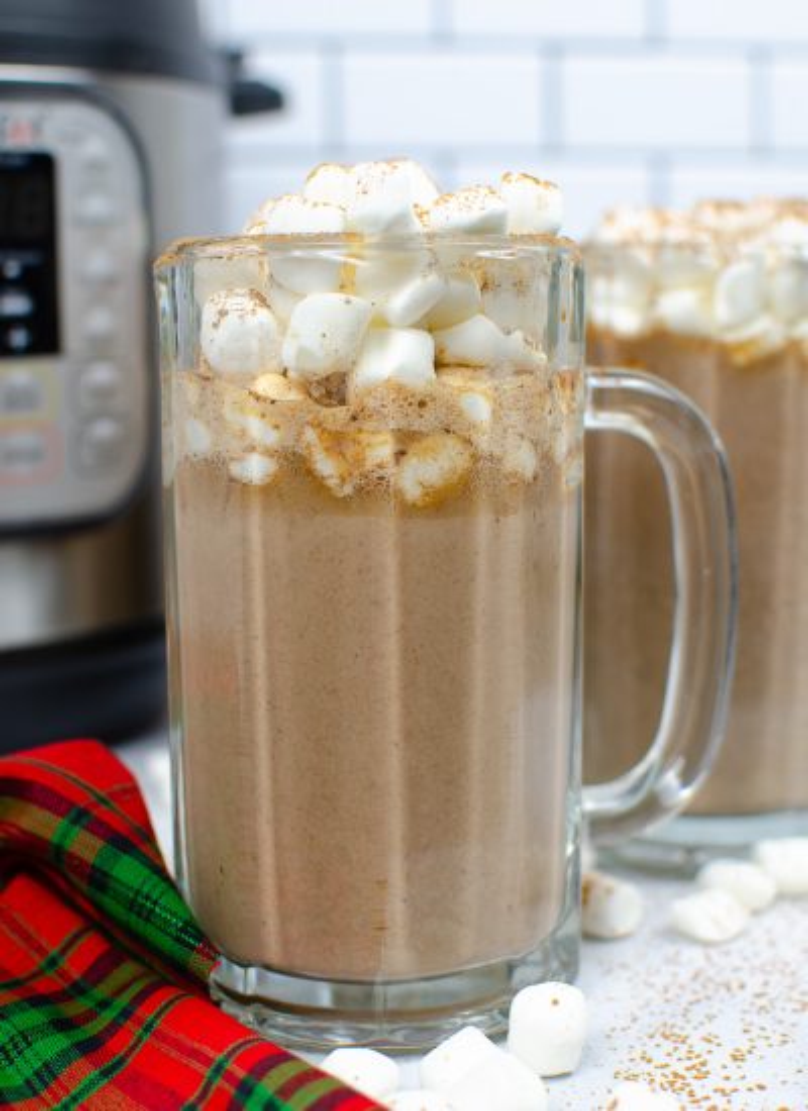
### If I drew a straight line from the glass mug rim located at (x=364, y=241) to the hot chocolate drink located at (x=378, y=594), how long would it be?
6.4 centimetres.

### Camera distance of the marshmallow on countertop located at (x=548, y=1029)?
45.2 centimetres.

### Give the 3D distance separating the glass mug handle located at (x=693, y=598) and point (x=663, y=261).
7.6 centimetres.

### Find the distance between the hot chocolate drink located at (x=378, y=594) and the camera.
45.1 centimetres.

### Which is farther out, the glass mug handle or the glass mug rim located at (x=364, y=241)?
The glass mug handle.

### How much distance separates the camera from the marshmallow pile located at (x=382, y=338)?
44.5 centimetres.

